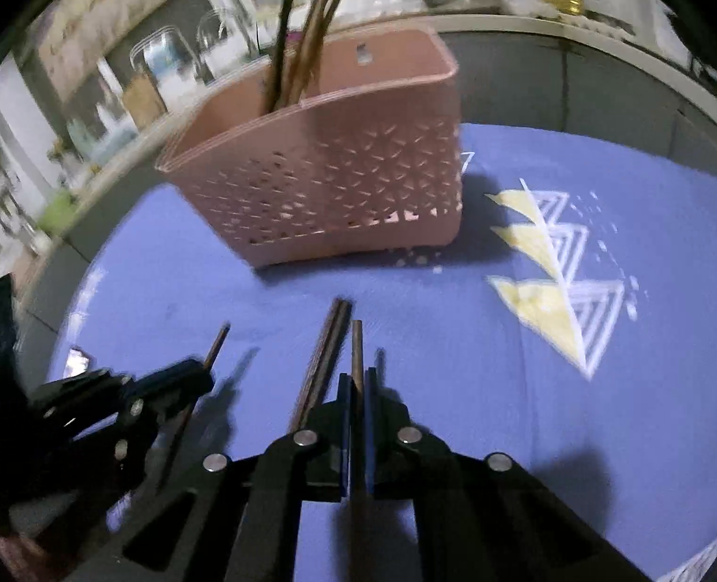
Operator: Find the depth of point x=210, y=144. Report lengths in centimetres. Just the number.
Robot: 12.3
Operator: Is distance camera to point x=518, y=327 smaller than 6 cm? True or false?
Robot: False
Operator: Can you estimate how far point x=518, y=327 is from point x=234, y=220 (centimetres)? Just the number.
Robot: 18.0
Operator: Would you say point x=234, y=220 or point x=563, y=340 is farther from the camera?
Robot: point x=234, y=220
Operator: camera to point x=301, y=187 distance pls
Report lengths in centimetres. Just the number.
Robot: 15.0
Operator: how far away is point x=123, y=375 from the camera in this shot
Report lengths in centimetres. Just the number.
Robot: 12.5
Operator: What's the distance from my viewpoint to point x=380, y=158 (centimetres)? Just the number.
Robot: 13.1
